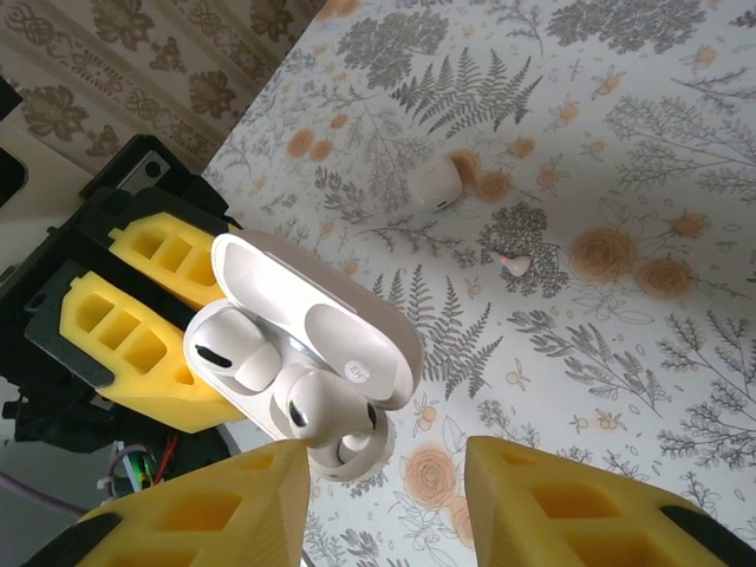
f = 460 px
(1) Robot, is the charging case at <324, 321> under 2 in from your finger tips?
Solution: Yes.
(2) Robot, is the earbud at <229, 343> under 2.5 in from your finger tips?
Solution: Yes.
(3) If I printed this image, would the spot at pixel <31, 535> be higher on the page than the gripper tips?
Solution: No.
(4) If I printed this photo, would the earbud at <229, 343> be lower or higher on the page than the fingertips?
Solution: Higher.
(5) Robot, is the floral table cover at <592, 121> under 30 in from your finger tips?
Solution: Yes.
